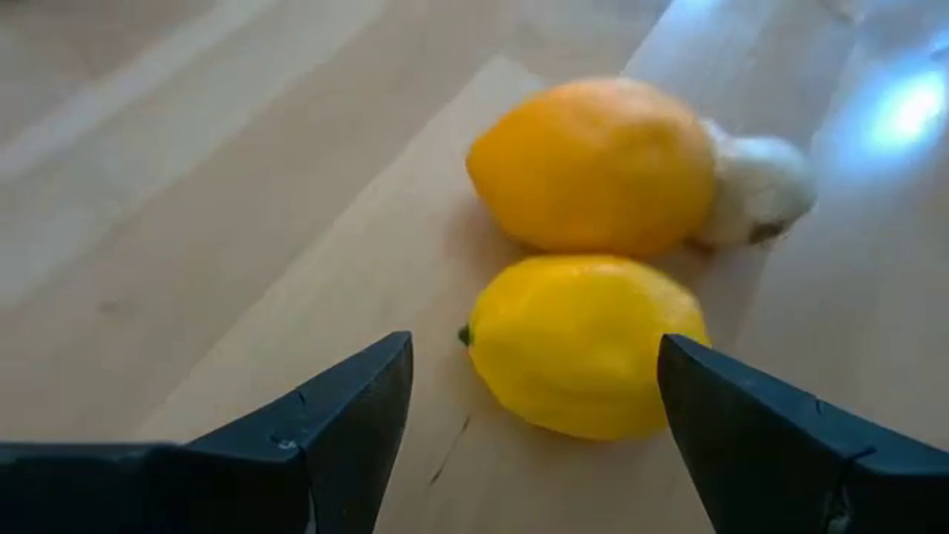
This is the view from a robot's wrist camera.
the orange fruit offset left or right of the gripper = right: 21 mm
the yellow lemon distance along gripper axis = 6 mm
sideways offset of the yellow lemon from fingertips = right: 15 mm
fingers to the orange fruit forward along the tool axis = 34 mm
